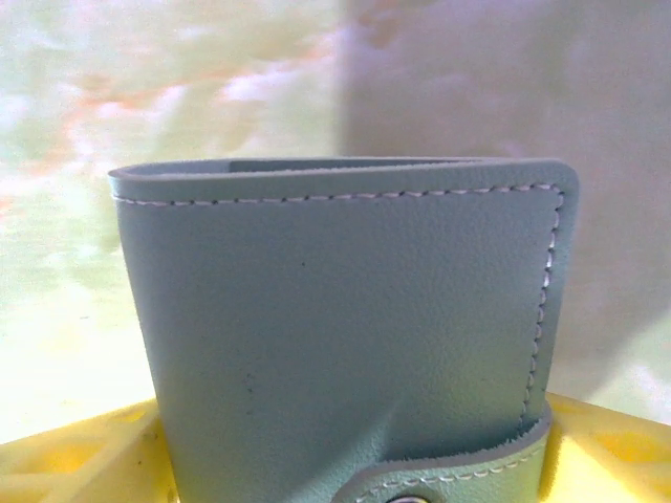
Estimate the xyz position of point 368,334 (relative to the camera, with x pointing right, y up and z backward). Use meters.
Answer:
(0.004, -0.012, -0.060)

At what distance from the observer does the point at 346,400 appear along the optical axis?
0.206ft

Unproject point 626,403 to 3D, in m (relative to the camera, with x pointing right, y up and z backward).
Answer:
(0.081, -0.042, -0.113)

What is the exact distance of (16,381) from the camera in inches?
4.60

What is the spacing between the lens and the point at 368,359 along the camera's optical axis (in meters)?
0.061

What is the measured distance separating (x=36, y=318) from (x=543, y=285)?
125 mm

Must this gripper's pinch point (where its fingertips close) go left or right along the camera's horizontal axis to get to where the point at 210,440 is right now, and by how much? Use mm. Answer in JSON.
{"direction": "left", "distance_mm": 23}

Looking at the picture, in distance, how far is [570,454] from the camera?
66mm

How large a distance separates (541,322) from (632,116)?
0.062m

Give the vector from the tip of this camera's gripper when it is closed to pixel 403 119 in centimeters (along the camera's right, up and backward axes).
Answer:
(1.3, 6.7, -0.1)

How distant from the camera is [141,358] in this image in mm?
114

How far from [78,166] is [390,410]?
92mm

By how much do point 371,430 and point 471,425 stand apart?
0.016 metres

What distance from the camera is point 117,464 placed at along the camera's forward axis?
0.212 feet

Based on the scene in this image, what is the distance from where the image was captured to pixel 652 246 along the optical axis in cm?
10.0

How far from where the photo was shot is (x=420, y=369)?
2.44 inches

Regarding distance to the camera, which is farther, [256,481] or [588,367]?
[588,367]

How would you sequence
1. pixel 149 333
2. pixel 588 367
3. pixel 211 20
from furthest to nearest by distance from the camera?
pixel 588 367 → pixel 211 20 → pixel 149 333

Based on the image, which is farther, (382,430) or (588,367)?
(588,367)

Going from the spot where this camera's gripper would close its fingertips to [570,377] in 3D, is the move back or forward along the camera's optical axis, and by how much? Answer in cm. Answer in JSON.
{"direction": "forward", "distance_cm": 1.8}

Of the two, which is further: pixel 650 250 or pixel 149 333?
pixel 650 250

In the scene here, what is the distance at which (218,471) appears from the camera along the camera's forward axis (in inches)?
2.68

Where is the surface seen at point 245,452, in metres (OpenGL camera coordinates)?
(-0.015, -0.033, -0.066)

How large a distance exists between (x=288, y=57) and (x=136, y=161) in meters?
0.044

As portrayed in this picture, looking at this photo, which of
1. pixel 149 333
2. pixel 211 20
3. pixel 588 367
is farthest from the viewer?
pixel 588 367

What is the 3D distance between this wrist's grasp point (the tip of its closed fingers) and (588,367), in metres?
0.069
